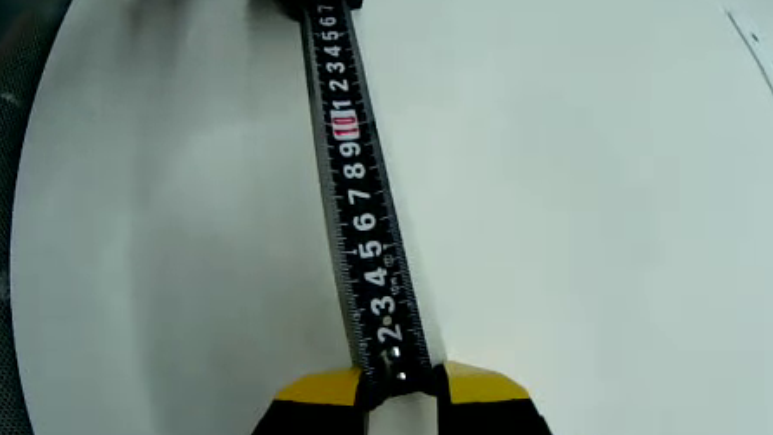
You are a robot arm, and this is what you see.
What would you say the width of the black tape measure at (366, 245) is?
2.3 centimeters
So how far away from us is the black tape measure at (366, 245) in this picture?
12.0 centimeters
